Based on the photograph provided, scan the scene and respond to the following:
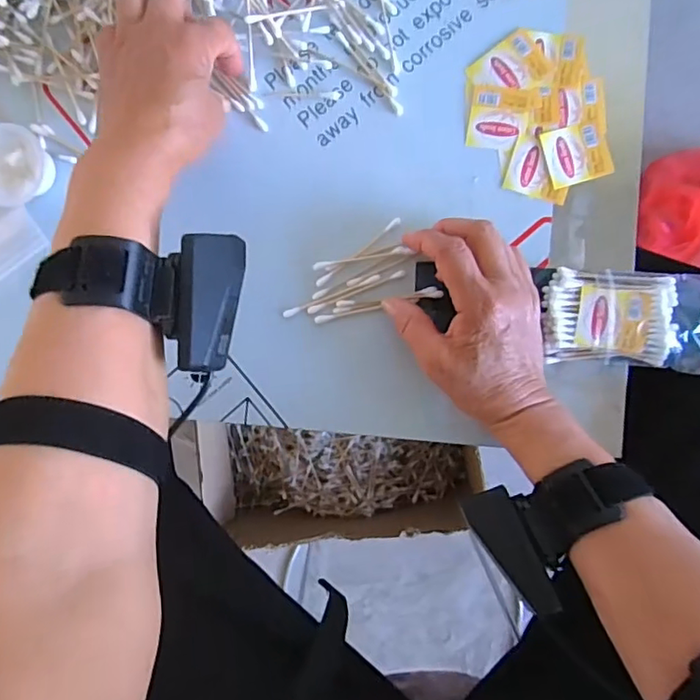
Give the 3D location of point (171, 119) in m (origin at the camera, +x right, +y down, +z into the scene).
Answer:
(-0.100, -0.129, 0.296)

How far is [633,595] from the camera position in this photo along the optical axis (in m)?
0.296

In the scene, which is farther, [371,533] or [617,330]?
[371,533]

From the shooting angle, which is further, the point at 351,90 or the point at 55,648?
the point at 351,90

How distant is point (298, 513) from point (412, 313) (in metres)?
0.502

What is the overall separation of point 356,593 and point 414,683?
16.95 inches

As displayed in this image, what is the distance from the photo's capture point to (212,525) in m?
0.467

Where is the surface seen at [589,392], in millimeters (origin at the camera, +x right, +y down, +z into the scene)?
(161, 27, 386)

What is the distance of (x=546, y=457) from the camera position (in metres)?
0.331

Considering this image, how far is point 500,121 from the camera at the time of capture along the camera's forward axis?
0.378m

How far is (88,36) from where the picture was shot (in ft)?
1.205

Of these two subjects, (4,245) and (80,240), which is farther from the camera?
(4,245)

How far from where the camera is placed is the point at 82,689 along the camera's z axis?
0.195m

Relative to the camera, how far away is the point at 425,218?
38.9cm

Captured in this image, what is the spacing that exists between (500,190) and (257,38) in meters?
0.201

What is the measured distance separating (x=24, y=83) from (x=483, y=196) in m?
0.339

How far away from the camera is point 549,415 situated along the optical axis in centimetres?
33.5

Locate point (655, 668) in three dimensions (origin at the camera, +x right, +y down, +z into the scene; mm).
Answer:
(145, 150, 287)

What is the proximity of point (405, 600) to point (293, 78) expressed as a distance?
75.4cm

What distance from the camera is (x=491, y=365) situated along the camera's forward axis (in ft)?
1.104

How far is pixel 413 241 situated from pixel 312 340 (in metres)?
0.114

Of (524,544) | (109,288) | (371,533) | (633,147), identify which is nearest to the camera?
(109,288)

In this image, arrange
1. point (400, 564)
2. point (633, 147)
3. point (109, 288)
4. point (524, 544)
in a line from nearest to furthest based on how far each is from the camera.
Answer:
point (109, 288)
point (524, 544)
point (633, 147)
point (400, 564)
